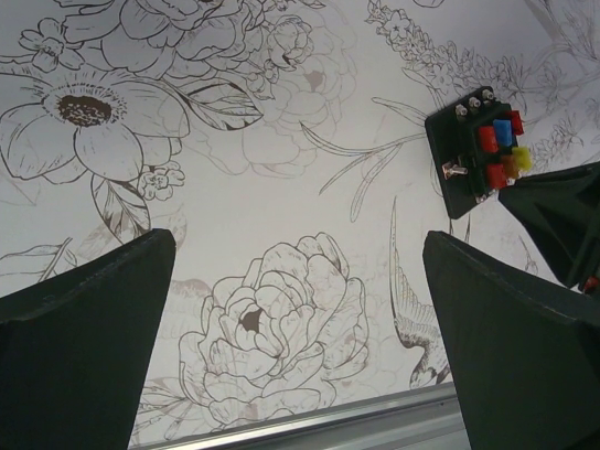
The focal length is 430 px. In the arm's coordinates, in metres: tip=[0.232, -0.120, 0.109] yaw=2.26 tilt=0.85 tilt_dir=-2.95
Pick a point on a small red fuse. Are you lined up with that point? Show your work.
Small red fuse: at (514, 114)
Going straight down, the gripper lands at: (201, 193)
Gap right in the picture ~ 0.232 m
Gap up in the picture ~ 0.044 m
Picture right, in the arm's axes = (cos(yaw), sin(yaw)) = (cos(2.26), sin(2.26)) = (-0.636, 0.772)
Picture up, in the arm's axes = (-sin(yaw), cos(yaw)) = (-0.772, -0.636)
Move = gap right * picture right + gap up * picture up = 0.232 * (-0.636, 0.772) + 0.044 * (-0.772, -0.636) = (-0.182, 0.151) m
Goal = tip + move = (0.232, -0.120) + (-0.182, 0.151) = (0.050, 0.031) m
Length of the move = sqrt((-0.182)**2 + 0.151**2) = 0.236 m
Lined up (within 0.02 m)? 0.236 >= 0.02, so no
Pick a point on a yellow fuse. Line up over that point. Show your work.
Yellow fuse: at (521, 152)
Going straight down, the gripper lands at: (201, 193)
Gap right in the picture ~ 0.236 m
Gap up in the picture ~ 0.016 m
Picture right, in the arm's axes = (cos(yaw), sin(yaw)) = (cos(2.26), sin(2.26)) = (-0.636, 0.772)
Picture up, in the arm's axes = (-sin(yaw), cos(yaw)) = (-0.772, -0.636)
Move = gap right * picture right + gap up * picture up = 0.236 * (-0.636, 0.772) + 0.016 * (-0.772, -0.636) = (-0.162, 0.172) m
Goal = tip + move = (0.232, -0.120) + (-0.162, 0.172) = (0.070, 0.052) m
Length of the move = sqrt((-0.162)**2 + 0.172**2) = 0.236 m
Lined up already (within 0.02 m)? 0.236 >= 0.02, so no
